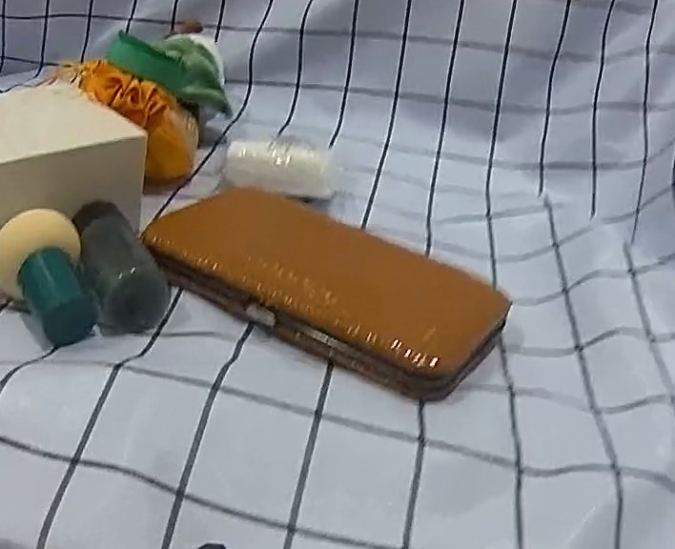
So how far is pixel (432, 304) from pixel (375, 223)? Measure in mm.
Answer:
109
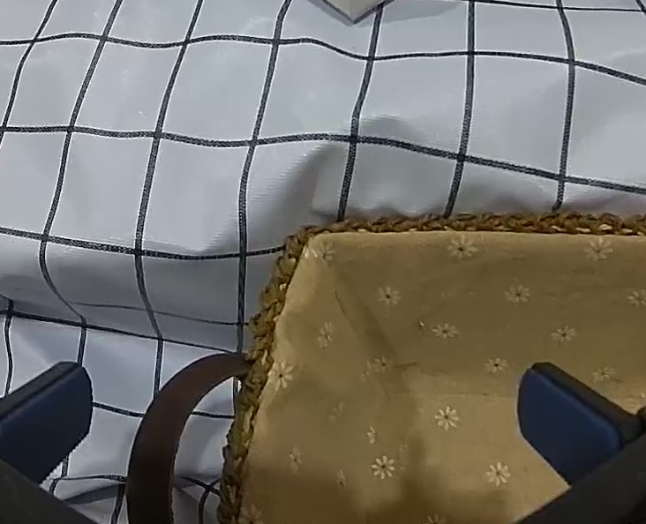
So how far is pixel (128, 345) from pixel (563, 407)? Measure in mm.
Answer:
191
